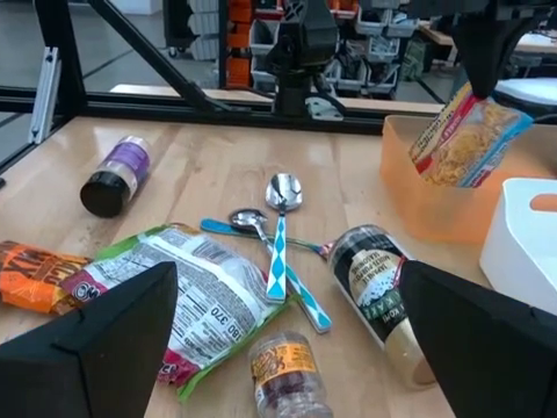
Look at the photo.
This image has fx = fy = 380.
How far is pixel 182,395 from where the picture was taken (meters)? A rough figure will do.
0.22m
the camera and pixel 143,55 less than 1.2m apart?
yes
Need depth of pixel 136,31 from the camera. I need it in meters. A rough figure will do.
0.53m
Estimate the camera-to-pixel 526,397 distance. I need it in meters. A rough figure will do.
0.07m
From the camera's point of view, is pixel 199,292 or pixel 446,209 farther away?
pixel 446,209
